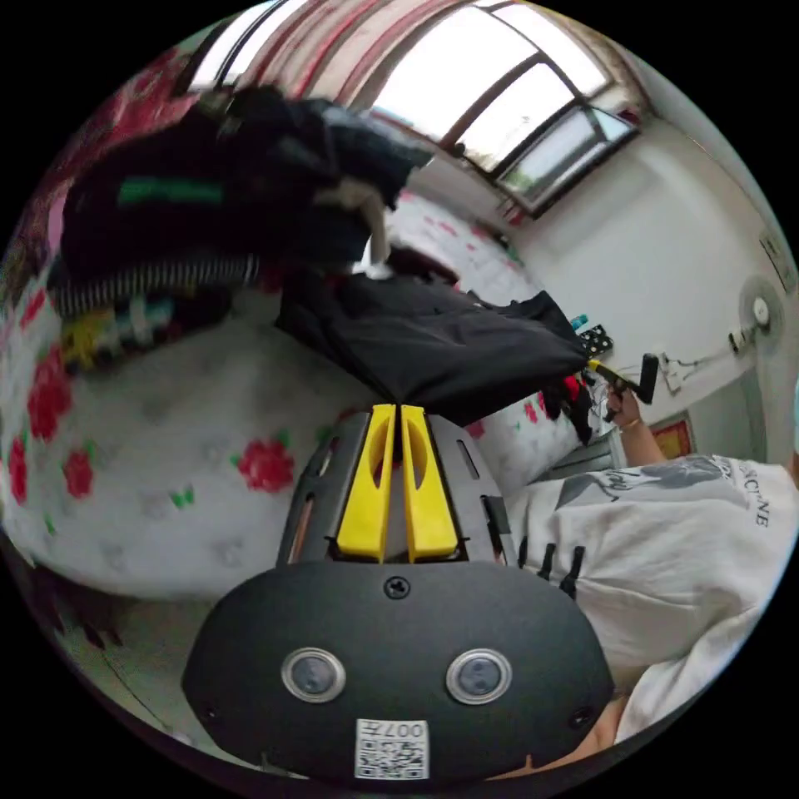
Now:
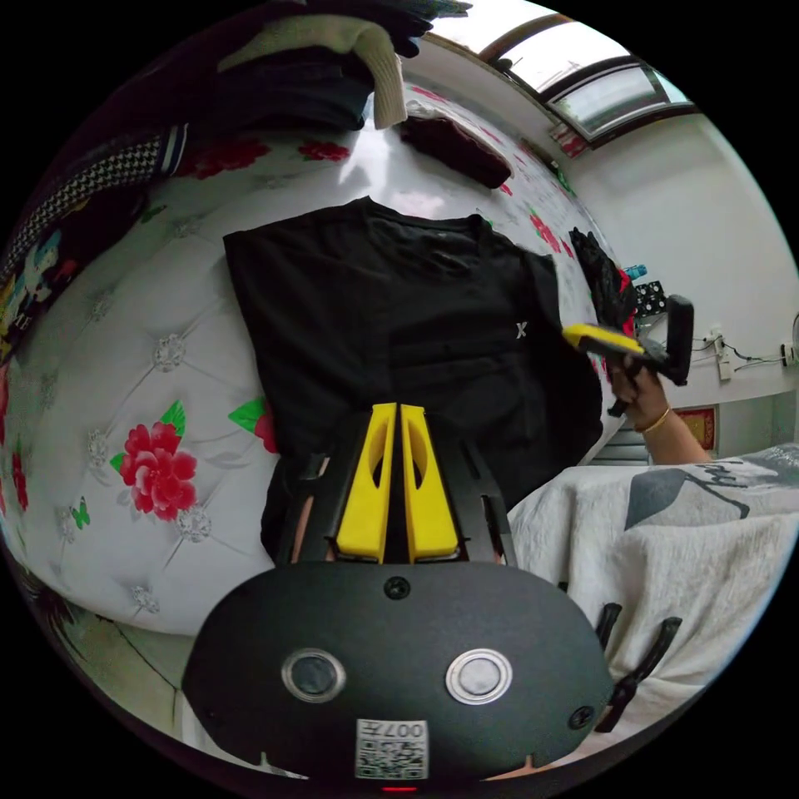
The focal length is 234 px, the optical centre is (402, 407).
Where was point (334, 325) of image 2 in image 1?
[361, 397]
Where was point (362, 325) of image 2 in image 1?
[373, 397]
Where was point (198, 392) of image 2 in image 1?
[295, 426]
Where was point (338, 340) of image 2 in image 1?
[363, 405]
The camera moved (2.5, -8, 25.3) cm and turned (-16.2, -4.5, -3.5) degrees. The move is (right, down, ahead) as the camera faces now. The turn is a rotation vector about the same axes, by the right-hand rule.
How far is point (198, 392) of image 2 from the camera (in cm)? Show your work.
In image 1: (295, 426)
Lens distortion: too large to triangulate
Depth ≈ 17.2 cm
